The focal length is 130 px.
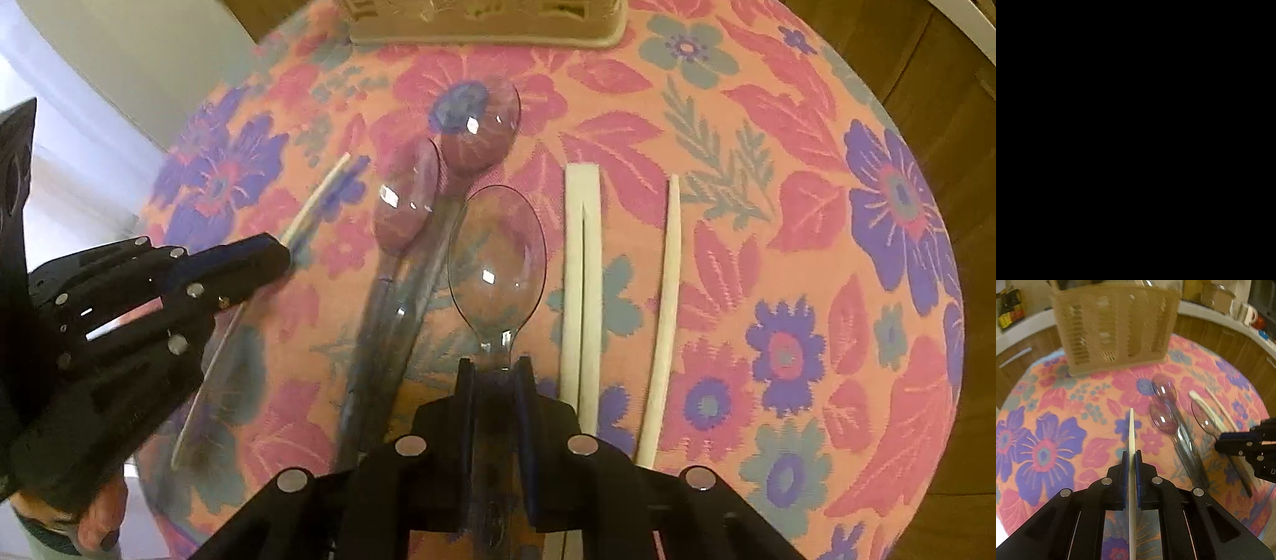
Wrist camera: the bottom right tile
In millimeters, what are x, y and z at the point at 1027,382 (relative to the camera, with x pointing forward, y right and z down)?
(193, -219, -79)

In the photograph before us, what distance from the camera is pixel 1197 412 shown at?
7.08 inches

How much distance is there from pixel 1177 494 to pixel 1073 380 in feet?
0.707

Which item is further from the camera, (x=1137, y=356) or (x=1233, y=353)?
(x=1233, y=353)

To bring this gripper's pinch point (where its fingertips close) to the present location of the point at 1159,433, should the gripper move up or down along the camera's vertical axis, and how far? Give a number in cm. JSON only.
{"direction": "up", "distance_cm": 2.2}

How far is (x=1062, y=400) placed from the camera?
0.572 ft

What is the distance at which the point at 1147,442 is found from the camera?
15.1 cm

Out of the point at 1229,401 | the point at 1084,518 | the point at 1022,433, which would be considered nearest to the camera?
the point at 1084,518

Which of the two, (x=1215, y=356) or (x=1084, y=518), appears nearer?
(x=1084, y=518)

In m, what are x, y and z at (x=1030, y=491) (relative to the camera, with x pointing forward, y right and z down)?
(0.104, -0.126, 0.085)

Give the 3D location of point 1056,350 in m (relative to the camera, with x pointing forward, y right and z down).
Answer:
(0.257, -0.199, -0.177)

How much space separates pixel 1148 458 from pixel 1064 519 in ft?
0.360

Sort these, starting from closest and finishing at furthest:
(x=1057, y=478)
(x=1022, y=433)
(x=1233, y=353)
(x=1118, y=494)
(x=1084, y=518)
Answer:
1. (x=1084, y=518)
2. (x=1118, y=494)
3. (x=1057, y=478)
4. (x=1022, y=433)
5. (x=1233, y=353)

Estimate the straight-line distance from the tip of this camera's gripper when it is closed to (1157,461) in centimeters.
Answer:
3.1

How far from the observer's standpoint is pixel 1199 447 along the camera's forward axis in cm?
15.2

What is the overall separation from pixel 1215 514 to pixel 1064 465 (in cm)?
14.7

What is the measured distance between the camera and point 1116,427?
0.158 metres

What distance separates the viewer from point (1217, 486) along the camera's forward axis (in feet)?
0.412

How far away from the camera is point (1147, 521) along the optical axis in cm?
10.5

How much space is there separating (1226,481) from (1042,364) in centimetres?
39.6

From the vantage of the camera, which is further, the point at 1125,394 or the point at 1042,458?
the point at 1125,394

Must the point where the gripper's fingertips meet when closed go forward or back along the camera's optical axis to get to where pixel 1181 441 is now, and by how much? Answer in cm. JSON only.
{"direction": "forward", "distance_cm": 2.4}

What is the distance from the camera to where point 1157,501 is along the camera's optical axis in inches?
2.59

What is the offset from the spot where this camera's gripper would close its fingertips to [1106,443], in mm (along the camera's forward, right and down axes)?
(17, -29, -10)

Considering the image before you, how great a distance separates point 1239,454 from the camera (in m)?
0.111

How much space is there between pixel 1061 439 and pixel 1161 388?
161 millimetres

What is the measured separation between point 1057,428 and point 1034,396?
0.093 m
